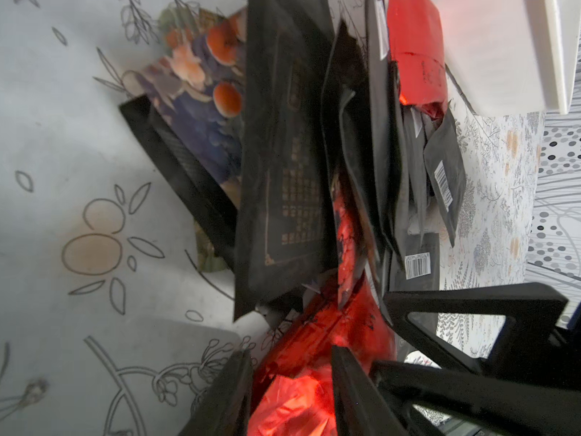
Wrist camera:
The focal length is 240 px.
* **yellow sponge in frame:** N
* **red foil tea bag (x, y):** column 289, row 408
